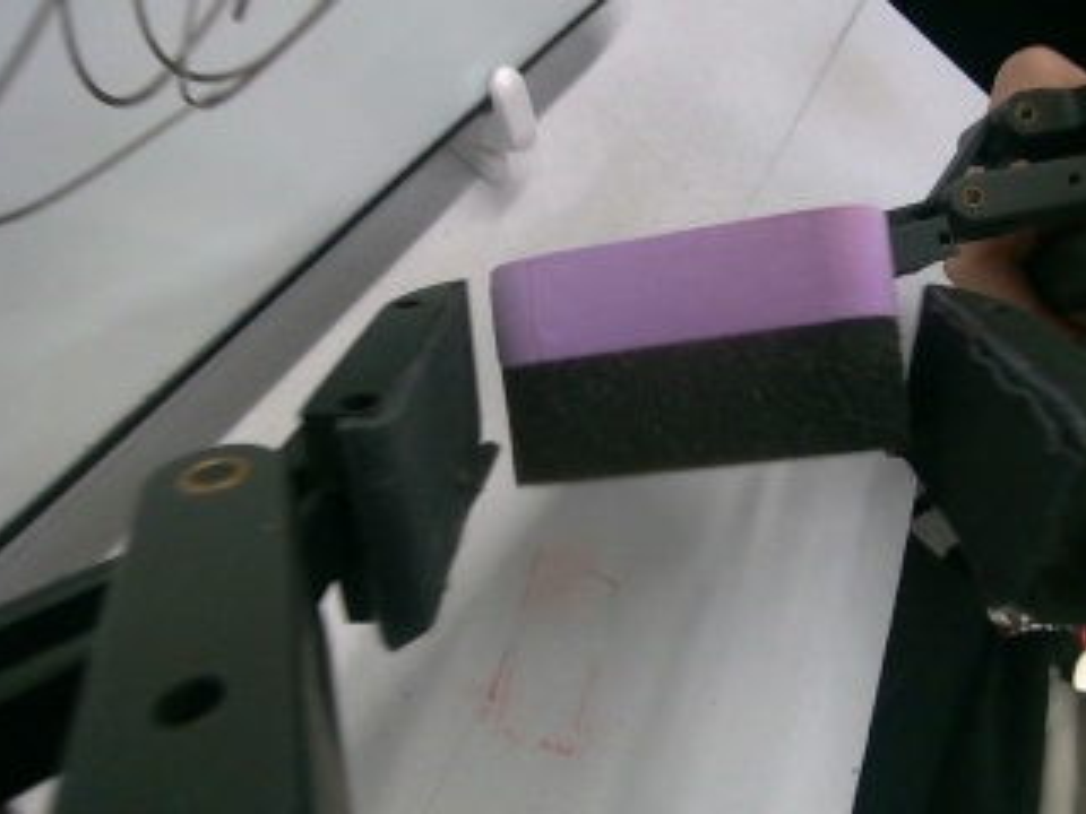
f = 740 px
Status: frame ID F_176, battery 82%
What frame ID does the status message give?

The frame ID is F_176.

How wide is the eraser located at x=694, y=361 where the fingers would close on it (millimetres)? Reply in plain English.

Close to 33 millimetres.

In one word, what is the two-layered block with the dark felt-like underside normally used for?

Erasing

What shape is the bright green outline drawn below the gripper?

The outline is a rectangle, but it is faint red rather than bright green.

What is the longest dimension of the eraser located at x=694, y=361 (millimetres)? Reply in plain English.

Probably 54 millimetres.

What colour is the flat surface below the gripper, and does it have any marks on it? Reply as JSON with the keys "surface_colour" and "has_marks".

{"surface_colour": "white", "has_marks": true}

